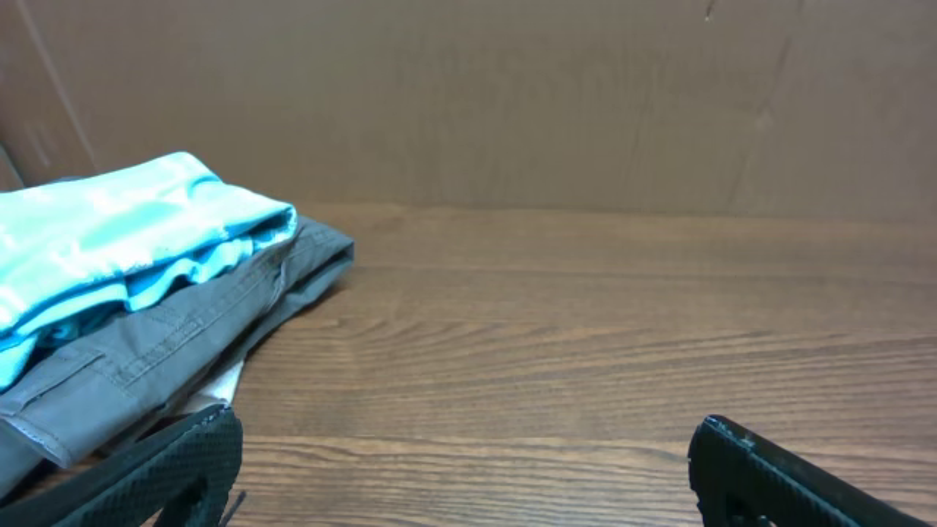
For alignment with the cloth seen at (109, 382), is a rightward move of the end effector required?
no
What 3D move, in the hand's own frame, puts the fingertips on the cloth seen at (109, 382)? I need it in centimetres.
In the end effector's own frame, reaching the cloth seen at (109, 382) takes a move of 18.9 cm to the left, 9.1 cm down and 12.3 cm forward.
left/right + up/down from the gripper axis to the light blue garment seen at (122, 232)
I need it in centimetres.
Shift 23.4 cm to the left and 4.7 cm down.
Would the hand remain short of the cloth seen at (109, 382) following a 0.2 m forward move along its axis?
no
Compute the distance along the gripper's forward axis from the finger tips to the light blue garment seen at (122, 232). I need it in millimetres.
Approximately 223 mm.
